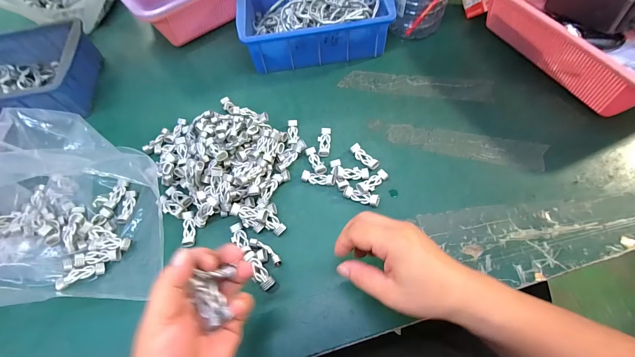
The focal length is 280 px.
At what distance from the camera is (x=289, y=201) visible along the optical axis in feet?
1.209

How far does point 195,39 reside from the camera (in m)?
0.548

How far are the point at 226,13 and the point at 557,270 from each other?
2.105ft

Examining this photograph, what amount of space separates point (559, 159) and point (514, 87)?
124 millimetres

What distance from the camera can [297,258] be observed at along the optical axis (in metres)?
0.333

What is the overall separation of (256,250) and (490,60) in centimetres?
46.1

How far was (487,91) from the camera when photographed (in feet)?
1.398

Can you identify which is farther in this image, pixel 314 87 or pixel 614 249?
pixel 314 87

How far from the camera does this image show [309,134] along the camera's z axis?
16.46 inches

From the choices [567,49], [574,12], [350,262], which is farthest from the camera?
[574,12]

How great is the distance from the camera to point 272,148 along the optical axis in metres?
0.386

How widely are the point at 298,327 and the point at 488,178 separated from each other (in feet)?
0.958

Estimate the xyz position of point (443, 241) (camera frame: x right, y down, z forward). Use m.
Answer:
(0.145, 0.073, 0.328)

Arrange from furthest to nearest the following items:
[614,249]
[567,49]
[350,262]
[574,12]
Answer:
[574,12]
[567,49]
[614,249]
[350,262]

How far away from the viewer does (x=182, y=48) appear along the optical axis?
539 mm

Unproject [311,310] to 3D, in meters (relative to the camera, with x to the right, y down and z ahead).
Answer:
(-0.006, 0.142, 0.305)

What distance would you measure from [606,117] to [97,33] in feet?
2.954

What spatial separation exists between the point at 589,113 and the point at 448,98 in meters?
0.185

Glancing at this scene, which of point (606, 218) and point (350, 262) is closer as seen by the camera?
point (350, 262)

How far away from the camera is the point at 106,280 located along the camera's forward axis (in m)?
0.335

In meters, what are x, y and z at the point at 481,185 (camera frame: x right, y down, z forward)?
(0.207, 0.008, 0.360)

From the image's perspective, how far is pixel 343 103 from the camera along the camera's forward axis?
0.443 meters

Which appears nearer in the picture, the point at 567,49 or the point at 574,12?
the point at 567,49
